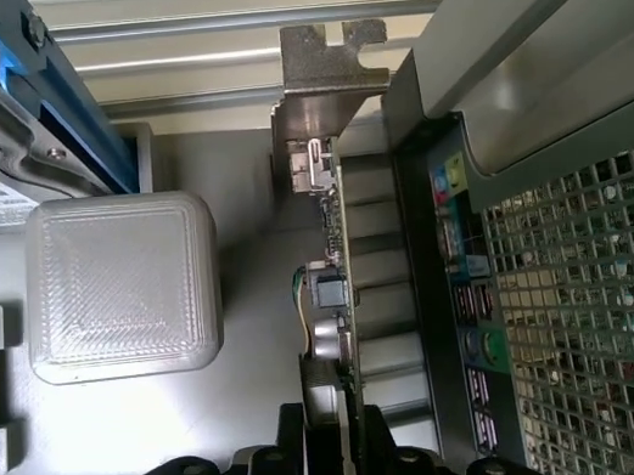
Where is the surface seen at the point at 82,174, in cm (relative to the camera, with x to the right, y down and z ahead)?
(-7.5, -2.0, 14.8)

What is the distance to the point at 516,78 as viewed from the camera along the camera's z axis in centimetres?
16.2

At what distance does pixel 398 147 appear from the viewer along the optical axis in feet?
0.73

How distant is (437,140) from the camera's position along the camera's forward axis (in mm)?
205

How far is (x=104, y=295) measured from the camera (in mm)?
74

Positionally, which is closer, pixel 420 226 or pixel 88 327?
pixel 88 327

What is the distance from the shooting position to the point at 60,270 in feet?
0.24

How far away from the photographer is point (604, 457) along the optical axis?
0.13m

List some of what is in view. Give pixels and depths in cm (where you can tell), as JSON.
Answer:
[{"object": "coloured ports", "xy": [460, 298], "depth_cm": 20.6}, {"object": "perforated metal grille", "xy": [588, 344], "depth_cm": 13.5}, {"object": "gpu", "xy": [332, 273]}, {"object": "white ribbed square block", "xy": [125, 286], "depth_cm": 7.4}]

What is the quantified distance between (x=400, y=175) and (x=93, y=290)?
6.76 inches

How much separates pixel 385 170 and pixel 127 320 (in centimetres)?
17.9

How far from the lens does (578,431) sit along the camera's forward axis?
0.14m

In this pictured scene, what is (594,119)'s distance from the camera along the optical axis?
123mm

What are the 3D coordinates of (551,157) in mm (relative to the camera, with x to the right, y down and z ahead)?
(67, -23, 140)

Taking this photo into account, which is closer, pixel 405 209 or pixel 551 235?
pixel 551 235

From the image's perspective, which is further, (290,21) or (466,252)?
(290,21)

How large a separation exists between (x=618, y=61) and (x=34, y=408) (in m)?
0.23

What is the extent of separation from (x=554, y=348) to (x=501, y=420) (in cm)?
5.0
